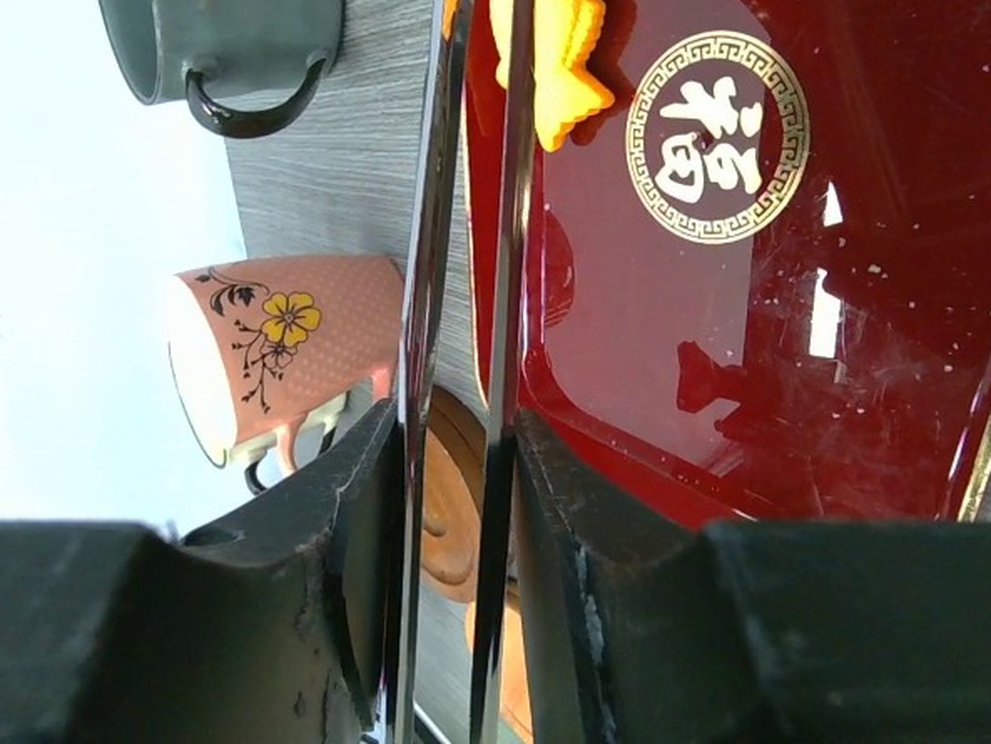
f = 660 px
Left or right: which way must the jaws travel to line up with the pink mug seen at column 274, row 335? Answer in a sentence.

To center on the pink mug seen at column 274, row 335, the arm must translate left.

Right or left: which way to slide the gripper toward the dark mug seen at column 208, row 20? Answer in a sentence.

To reach the dark mug seen at column 208, row 20, the hand has to go left.

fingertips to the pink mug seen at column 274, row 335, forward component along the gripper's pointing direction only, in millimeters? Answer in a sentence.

The along-axis distance from the fingertips to the pink mug seen at column 274, row 335 works out to 97 mm.

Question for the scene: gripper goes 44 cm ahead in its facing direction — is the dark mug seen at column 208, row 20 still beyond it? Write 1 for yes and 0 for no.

0

